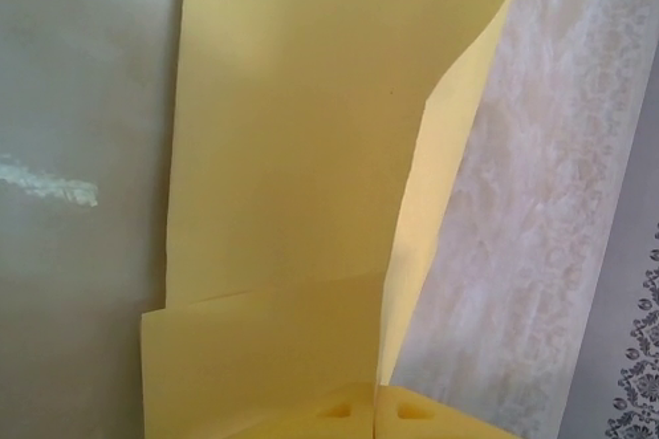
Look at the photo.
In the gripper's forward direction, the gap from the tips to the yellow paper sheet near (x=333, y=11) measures 43 mm.
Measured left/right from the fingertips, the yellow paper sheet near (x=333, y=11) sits 9 mm left.
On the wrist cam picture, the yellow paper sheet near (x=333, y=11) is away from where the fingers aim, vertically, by 64 mm up.
